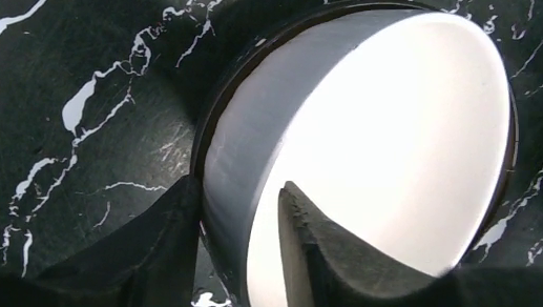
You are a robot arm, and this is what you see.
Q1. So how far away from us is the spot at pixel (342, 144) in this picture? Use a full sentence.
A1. In camera coordinates, the spot at pixel (342, 144) has a depth of 18 centimeters.

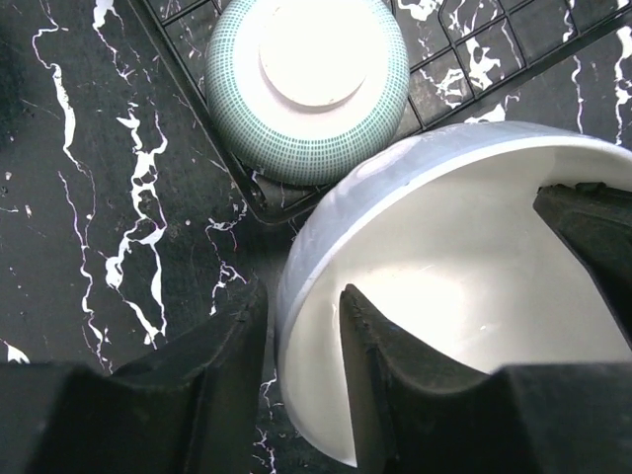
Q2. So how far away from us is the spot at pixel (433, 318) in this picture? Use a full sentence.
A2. In camera coordinates, the spot at pixel (433, 318) has a depth of 17 centimeters.

